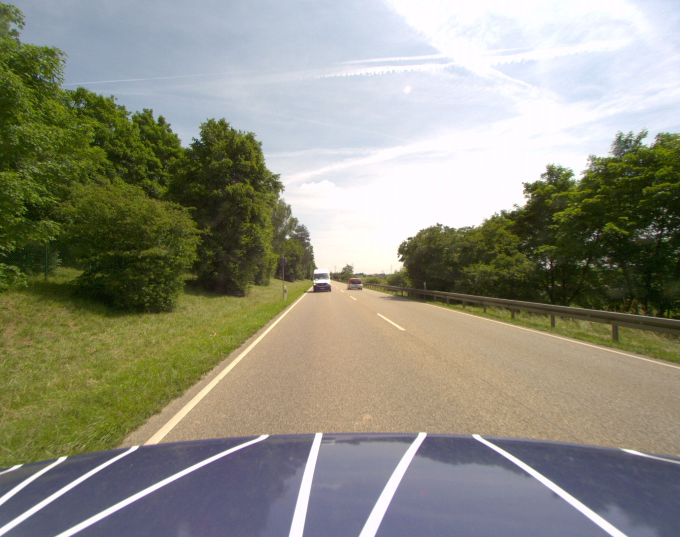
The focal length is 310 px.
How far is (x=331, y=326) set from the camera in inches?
407

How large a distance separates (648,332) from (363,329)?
650 centimetres

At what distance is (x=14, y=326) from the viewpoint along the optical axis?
7.93 m

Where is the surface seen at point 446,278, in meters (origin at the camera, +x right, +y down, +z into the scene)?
(6.88, 0.71, 20.69)

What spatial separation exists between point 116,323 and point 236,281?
12.9 metres

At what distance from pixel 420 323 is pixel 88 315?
38.7 ft

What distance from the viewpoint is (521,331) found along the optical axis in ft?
33.0

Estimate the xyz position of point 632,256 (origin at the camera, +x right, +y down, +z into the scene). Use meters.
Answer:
(14.16, -0.55, 16.02)

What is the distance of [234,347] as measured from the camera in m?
7.13

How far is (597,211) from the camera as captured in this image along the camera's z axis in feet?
56.6

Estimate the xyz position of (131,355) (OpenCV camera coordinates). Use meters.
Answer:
(-5.24, 2.18, 7.23)

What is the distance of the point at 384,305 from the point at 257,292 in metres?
16.6

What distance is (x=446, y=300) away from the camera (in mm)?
20713

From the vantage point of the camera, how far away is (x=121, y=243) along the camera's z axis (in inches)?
444

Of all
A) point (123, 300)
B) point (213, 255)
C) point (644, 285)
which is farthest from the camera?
point (644, 285)

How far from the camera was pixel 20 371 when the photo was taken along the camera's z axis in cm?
547

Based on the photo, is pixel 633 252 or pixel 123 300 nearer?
pixel 123 300

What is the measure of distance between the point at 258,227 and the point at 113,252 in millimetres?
14530

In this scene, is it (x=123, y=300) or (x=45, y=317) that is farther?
(x=123, y=300)

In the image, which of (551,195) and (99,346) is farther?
(551,195)

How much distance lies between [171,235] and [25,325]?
21.6ft

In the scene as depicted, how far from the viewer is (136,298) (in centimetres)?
1156

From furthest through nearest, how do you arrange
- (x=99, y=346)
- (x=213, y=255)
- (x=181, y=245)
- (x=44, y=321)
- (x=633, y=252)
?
(x=213, y=255)
(x=633, y=252)
(x=181, y=245)
(x=44, y=321)
(x=99, y=346)
